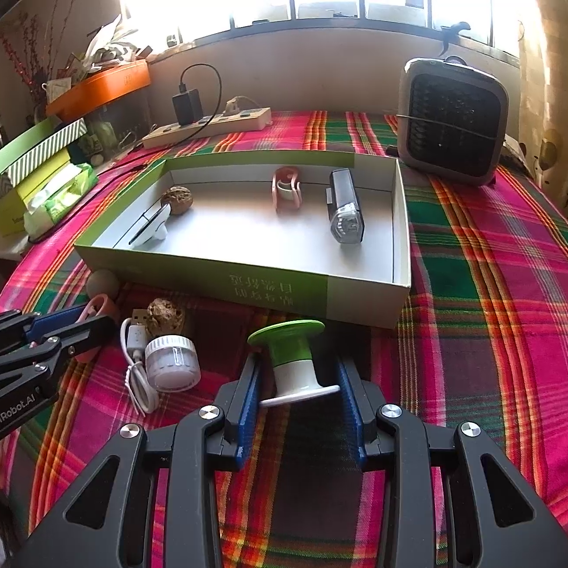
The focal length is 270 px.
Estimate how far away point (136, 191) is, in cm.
21.8
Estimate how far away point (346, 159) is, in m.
0.208
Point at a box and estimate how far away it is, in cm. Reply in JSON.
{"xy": [231, 247], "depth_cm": 18.8}
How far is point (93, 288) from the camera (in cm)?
15.1
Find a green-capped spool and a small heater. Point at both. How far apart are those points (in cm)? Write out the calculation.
Green-capped spool: at (285, 340), depth ≈ 11.1 cm
Small heater: at (452, 107), depth ≈ 17.9 cm
Gap across the image ≈ 25.1 cm
Depth gap = 17.9 − 11.1 = 6.8 cm
Distance = √(gap across the image² + depth gap²) = √(25.1² + 6.8²) = 26.0 cm
